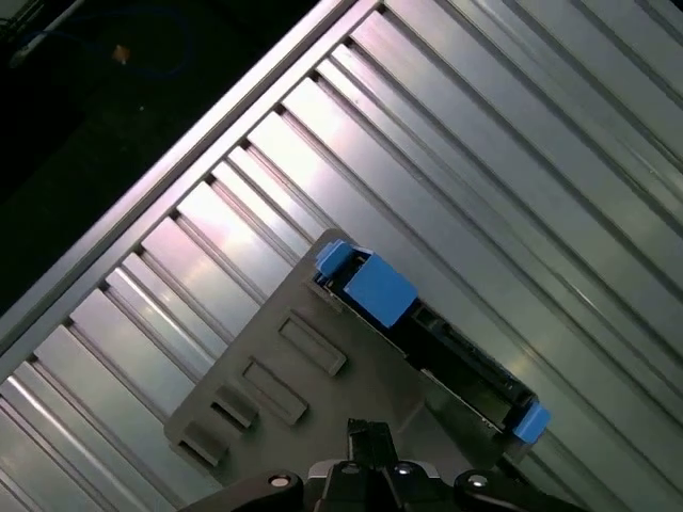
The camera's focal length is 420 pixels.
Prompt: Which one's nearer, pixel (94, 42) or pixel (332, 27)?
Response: Pixel (332, 27)

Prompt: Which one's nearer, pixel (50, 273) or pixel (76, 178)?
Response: Pixel (50, 273)

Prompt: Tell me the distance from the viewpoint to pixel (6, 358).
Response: 328 mm

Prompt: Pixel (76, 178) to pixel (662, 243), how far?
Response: 1262 mm

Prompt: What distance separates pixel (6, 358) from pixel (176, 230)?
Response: 166 mm

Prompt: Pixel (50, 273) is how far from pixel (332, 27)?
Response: 299 mm

